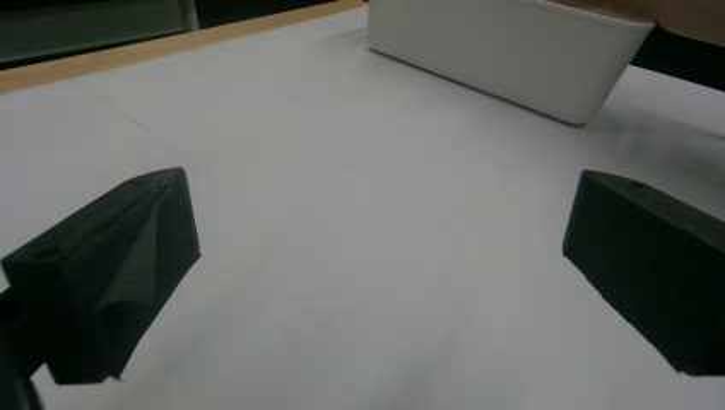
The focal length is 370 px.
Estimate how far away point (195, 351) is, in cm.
15.9
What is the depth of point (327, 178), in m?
0.256
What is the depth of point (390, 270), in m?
0.203
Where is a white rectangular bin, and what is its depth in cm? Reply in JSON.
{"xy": [539, 52], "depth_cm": 33.0}
